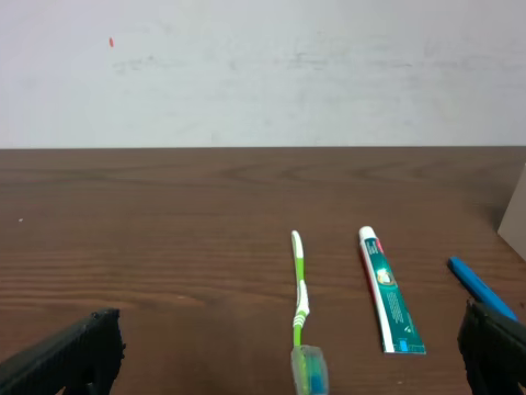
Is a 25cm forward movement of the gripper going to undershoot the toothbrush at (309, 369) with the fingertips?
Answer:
No
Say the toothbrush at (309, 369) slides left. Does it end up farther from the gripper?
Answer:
No
